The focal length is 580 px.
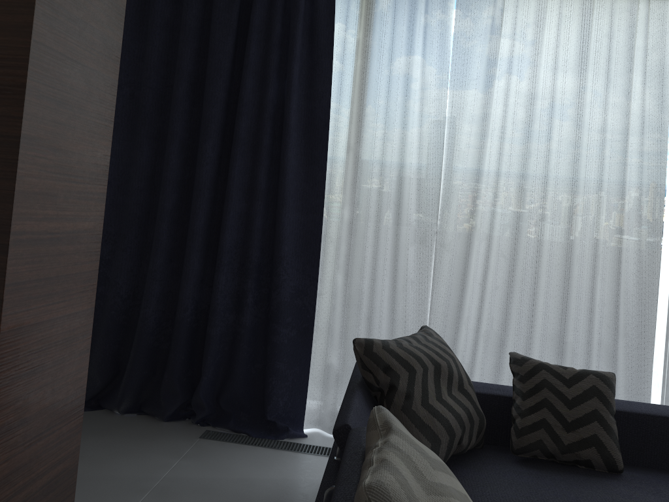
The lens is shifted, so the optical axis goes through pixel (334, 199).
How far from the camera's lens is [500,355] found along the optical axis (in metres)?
2.93

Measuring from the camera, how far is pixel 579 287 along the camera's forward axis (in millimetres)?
2958

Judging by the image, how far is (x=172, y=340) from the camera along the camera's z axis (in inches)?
120

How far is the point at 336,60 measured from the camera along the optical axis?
10.3 ft

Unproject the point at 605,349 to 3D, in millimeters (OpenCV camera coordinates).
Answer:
(1363, 754, 2906)

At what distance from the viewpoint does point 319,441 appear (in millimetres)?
2962

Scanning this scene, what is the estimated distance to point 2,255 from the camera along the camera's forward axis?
4.83ft

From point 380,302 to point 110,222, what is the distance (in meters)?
1.54

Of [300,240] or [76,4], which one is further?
[300,240]

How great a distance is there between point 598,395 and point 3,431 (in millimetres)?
2001

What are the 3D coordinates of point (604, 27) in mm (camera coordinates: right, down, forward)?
(1395, -886, 2980)

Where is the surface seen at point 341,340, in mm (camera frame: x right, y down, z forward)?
(36, 745, 3043)

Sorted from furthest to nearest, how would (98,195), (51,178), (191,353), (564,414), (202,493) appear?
(191,353) > (202,493) > (564,414) > (98,195) > (51,178)

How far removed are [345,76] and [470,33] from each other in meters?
0.69

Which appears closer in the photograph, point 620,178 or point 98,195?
point 98,195

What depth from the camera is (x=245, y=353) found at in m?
3.05

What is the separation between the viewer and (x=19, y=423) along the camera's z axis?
5.17 feet

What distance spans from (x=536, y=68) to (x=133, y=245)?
2.32 metres

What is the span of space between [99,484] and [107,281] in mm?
1128

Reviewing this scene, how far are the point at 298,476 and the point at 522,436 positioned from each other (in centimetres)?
101

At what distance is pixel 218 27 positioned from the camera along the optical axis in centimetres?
310

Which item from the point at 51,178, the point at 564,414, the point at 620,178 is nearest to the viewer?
the point at 51,178

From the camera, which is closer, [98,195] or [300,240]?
[98,195]
